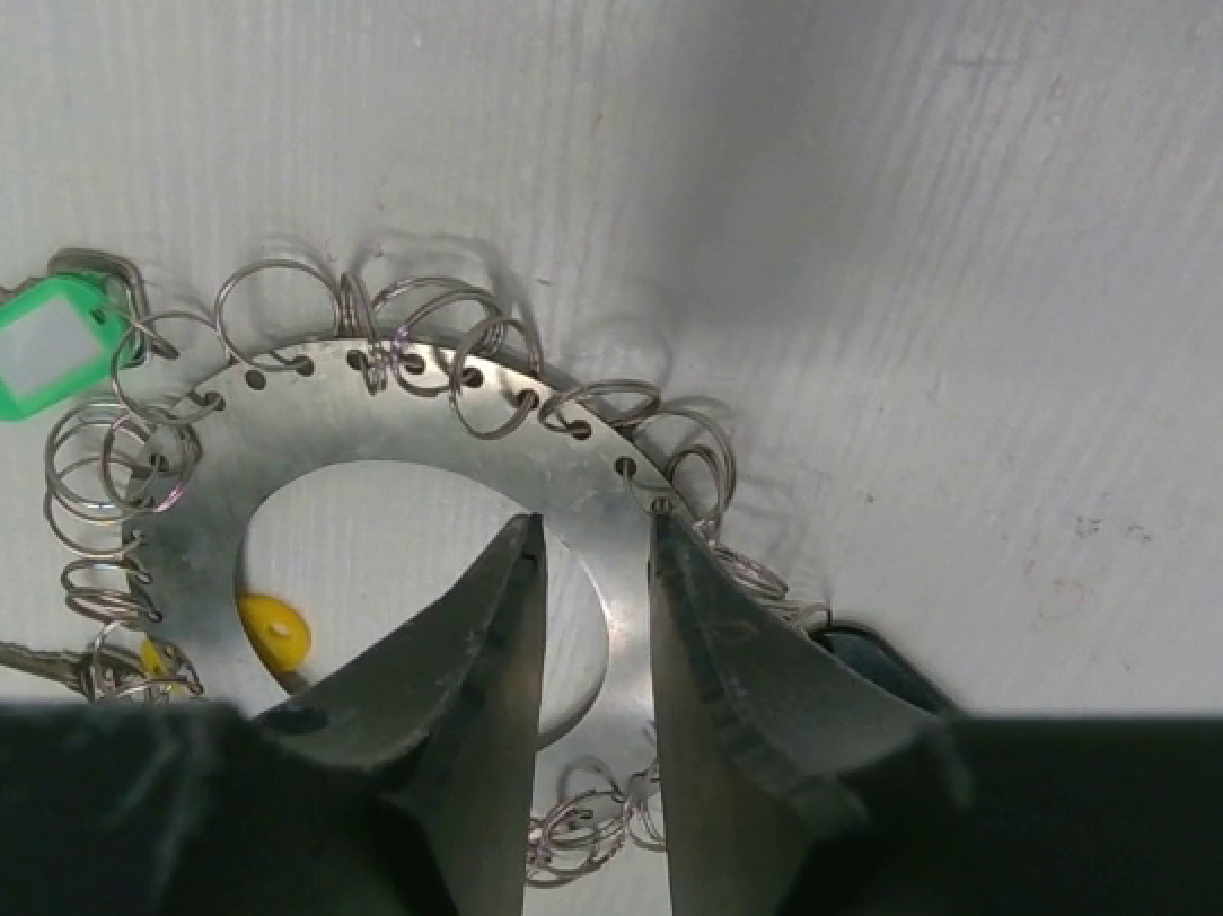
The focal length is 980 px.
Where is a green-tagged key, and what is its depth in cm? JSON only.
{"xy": [28, 355], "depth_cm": 20.3}
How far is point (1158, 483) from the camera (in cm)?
17.5
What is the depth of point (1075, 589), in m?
0.189
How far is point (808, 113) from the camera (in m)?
0.155
